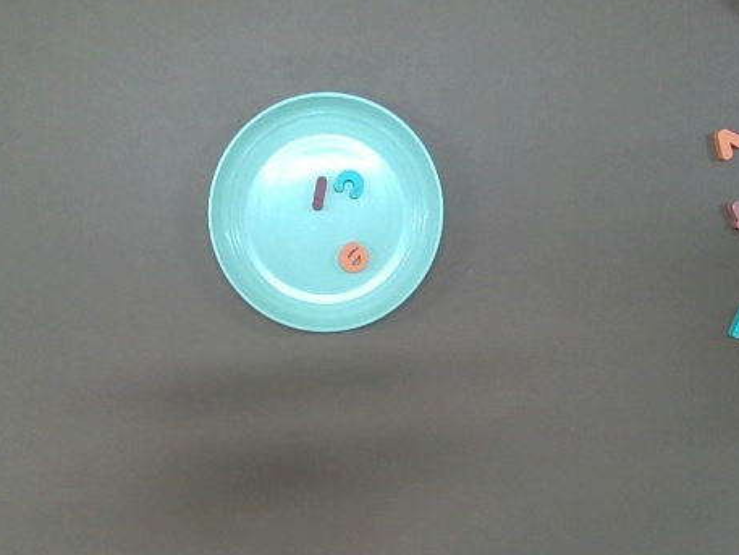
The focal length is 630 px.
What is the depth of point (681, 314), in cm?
56.4
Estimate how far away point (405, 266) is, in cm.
54.3
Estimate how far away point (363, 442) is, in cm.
59.3
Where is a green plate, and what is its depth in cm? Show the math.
Pixel: (285, 219)
Opposite edges: (325, 93), (325, 330)
Size in the image = 330 - 93 = 237 px
Physical size ~ 19.6 cm
Depth = focal length * physical size / size in the image = 630 * 19.6 / 237 = 52.1 cm
